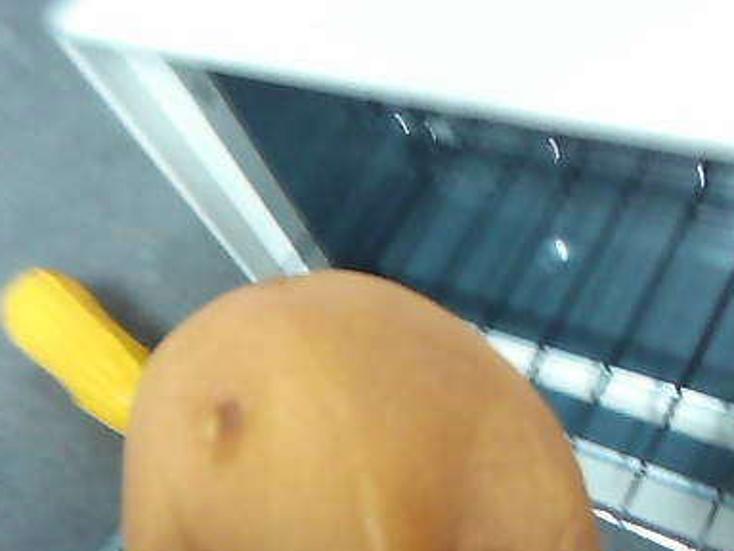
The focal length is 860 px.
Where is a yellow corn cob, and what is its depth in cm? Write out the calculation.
Pixel: (52, 318)
Edges: (51, 373), (108, 314)
Size in the image = sqrt((108 - 51)^2 + (373 - 314)^2) = 82 px
Real size ≈ 4.0 cm
Depth = focal length * real size / size in the image = 860 * 4.0 / 82 = 42.0 cm
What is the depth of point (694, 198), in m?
0.336
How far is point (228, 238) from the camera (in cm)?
35.0
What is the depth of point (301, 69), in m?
0.209
